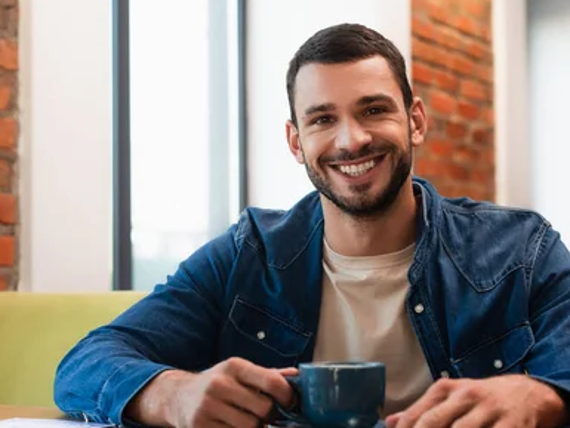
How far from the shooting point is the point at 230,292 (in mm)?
1847

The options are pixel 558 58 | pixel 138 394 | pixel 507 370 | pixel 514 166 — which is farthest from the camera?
pixel 558 58

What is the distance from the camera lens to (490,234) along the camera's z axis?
5.84ft

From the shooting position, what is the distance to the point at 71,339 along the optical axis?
2210 millimetres

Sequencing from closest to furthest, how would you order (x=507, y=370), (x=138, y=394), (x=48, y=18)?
1. (x=138, y=394)
2. (x=507, y=370)
3. (x=48, y=18)

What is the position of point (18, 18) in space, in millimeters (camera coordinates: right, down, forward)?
(-581, -426, 2620)

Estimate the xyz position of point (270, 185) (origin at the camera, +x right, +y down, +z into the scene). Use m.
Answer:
(-0.05, -0.09, 3.93)

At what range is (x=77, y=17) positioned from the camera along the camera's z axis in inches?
108

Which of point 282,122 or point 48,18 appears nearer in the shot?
point 48,18

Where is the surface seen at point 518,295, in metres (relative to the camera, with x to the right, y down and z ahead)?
(0.32, 0.11, 1.67)

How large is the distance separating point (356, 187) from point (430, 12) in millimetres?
2663

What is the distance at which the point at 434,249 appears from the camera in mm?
1772

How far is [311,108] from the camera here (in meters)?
1.82

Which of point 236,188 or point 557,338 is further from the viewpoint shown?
point 236,188

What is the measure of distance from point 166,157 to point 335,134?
1.83 metres

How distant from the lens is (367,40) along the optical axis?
1.83 m

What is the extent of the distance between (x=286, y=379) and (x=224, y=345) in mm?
552

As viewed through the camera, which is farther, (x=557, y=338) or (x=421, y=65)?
(x=421, y=65)

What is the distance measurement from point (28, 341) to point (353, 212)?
0.77 m

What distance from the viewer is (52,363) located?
2.22m

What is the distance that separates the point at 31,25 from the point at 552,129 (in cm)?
382

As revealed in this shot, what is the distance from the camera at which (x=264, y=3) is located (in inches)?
157

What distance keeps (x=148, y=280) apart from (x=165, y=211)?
252 mm
